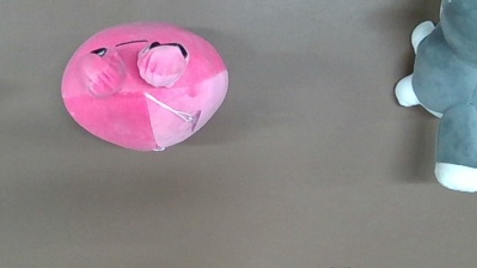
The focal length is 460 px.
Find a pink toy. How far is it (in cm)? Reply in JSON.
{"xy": [144, 83], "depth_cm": 46.7}
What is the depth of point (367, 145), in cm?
62.3
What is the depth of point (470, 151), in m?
0.506
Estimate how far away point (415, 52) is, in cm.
59.0
